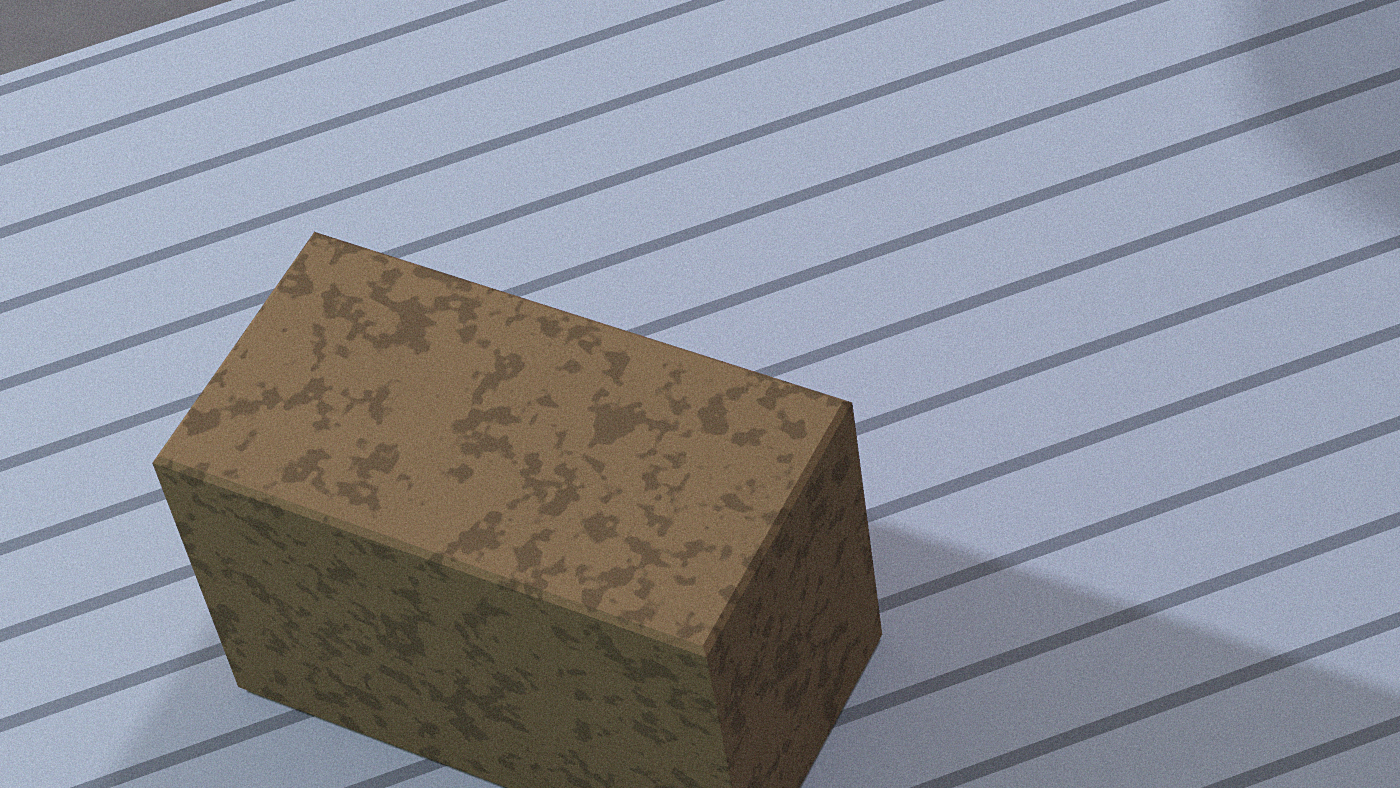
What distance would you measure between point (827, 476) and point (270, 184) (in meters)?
0.136

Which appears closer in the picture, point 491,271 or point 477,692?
point 477,692

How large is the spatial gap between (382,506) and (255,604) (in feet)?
0.114

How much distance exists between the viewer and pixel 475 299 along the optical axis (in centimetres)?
45.0

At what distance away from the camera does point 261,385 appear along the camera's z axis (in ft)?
1.461

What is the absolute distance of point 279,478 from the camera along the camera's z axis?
0.436m

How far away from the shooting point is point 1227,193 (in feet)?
1.686

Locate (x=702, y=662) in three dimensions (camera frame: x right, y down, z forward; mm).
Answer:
(0, 31, 415)

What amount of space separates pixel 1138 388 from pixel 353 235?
0.118 metres

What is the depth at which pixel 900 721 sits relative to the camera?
0.465 meters

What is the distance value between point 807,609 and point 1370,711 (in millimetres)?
75

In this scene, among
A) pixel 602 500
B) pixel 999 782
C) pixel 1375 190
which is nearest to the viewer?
pixel 602 500

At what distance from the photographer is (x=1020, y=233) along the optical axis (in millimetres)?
514

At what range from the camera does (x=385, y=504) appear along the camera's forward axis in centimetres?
43.1

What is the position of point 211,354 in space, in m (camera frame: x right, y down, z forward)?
(-0.070, -0.006, 0.517)

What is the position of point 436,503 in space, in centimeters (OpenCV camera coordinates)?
(-3.2, 1.3, 43.1)

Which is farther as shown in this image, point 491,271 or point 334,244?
point 491,271

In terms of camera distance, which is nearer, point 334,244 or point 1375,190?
point 334,244

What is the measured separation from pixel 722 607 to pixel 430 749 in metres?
0.066

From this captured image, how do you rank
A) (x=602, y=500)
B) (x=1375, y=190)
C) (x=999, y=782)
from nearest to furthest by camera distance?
(x=602, y=500), (x=999, y=782), (x=1375, y=190)

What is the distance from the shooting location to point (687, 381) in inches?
17.24

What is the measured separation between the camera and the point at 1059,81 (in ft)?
1.742

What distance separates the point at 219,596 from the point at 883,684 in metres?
0.087
